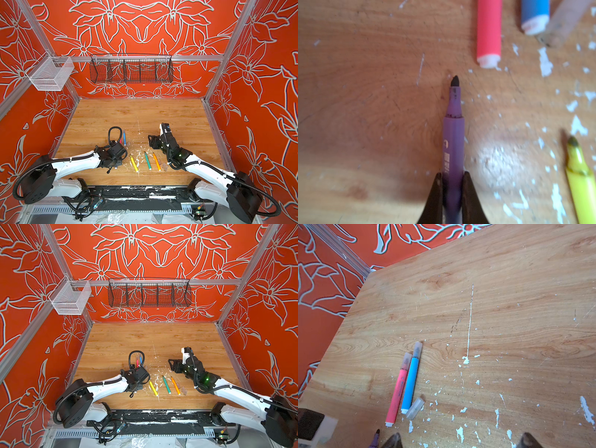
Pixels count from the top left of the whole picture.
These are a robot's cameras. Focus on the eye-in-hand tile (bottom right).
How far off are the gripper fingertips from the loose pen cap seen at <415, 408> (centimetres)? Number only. 22.2
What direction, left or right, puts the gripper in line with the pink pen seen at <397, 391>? left
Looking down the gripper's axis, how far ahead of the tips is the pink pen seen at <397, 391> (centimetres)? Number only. 19.6
